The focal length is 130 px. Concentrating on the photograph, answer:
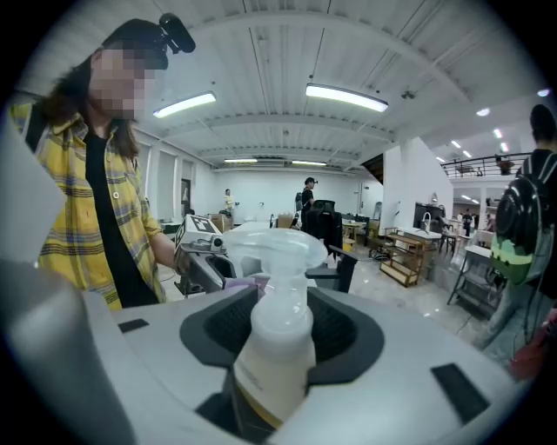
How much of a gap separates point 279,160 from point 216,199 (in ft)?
10.390

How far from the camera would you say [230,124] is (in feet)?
7.823

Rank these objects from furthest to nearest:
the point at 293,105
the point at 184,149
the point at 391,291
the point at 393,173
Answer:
the point at 184,149, the point at 393,173, the point at 293,105, the point at 391,291

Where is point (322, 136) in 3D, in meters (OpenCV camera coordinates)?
(1.117, -2.402, 3.138)

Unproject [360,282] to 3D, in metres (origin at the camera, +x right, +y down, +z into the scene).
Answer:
(1.246, 0.942, 1.789)

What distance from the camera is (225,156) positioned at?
4145 mm

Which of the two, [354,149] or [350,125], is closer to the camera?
[350,125]

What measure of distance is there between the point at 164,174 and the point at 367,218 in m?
6.234

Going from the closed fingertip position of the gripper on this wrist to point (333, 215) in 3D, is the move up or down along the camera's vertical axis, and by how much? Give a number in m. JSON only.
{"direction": "up", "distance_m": 0.151}

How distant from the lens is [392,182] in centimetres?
280.3

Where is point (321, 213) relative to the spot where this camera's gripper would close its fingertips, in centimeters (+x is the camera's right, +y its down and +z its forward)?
(52.4, -18.2, 155.5)

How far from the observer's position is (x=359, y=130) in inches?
91.31

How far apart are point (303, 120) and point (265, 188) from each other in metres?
3.149

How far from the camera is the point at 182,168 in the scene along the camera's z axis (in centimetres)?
379.7

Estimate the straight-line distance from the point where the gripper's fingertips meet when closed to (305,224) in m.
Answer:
1.660

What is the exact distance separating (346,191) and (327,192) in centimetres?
80.4

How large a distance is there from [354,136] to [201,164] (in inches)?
211.04

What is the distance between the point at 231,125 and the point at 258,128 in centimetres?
73.3

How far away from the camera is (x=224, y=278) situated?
0.584 feet

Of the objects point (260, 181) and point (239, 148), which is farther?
point (260, 181)

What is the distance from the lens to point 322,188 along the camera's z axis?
5055 mm

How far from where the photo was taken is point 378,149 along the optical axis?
9.404 feet

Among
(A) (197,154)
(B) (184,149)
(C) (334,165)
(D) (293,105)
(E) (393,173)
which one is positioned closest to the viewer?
(D) (293,105)

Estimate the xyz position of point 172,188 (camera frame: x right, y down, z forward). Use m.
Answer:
(-3.581, -1.159, 3.522)

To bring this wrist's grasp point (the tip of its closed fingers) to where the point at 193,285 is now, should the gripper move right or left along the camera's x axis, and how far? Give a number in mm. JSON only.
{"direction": "left", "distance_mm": 159}

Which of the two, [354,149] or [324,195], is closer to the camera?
[354,149]

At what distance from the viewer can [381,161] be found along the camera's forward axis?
349.0 centimetres
